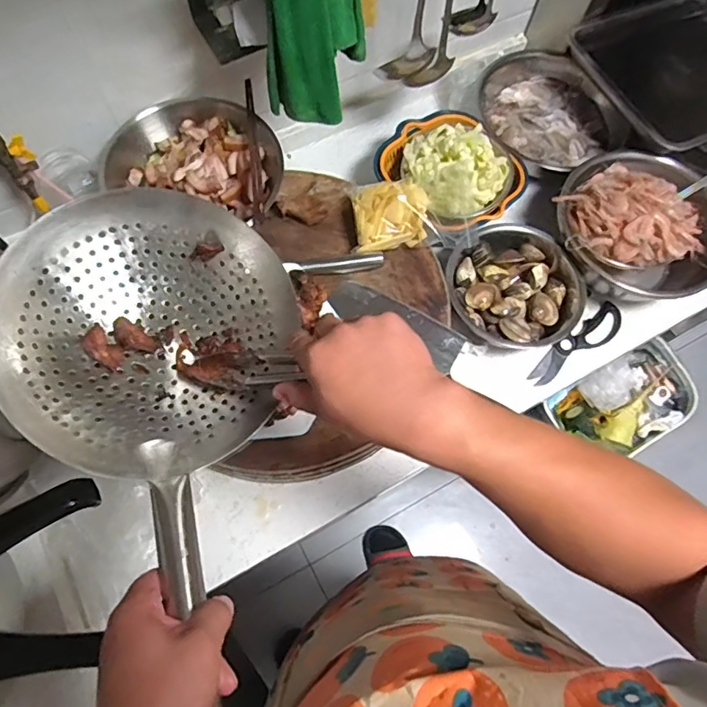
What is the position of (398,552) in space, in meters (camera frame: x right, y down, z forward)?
(0.122, 0.544, 1.446)

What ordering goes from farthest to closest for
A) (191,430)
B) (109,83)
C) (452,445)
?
1. (109,83)
2. (191,430)
3. (452,445)

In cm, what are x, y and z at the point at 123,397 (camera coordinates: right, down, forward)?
(-23.4, 4.4, 52.5)

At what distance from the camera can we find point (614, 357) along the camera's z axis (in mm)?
854

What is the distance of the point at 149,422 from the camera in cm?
51.7

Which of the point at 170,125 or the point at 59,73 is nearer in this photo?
the point at 59,73

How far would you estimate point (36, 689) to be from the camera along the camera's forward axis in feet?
1.945

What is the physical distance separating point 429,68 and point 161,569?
73.0cm

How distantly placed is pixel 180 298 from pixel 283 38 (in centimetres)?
30.3

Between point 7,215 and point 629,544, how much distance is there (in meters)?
0.843

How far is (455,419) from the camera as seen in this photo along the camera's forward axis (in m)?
0.363

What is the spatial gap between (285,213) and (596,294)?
1.651ft

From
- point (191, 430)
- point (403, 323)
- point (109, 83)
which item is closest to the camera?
point (403, 323)

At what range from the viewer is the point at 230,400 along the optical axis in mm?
536

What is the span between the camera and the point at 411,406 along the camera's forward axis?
1.199 ft

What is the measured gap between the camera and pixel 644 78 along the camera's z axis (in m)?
0.969

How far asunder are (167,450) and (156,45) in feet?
1.734

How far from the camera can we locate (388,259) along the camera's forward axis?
0.761 m

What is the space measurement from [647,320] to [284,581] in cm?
113.7

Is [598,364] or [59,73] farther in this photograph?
[598,364]

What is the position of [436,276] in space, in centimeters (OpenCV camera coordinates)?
(12.0, -11.1, 75.3)

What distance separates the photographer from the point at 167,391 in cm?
53.9

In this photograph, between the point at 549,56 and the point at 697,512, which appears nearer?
the point at 697,512
